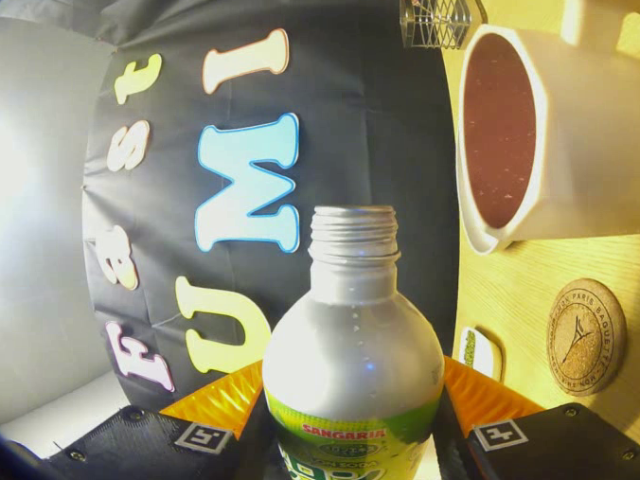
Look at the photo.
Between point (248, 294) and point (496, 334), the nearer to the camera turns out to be point (496, 334).
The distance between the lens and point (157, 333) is 84.7 centimetres.
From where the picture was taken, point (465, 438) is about 6.5 centimetres away.
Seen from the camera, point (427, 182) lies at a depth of 57.9 centimetres.
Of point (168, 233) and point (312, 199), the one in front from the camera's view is point (312, 199).
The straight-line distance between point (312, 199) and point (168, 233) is 43.2 centimetres.
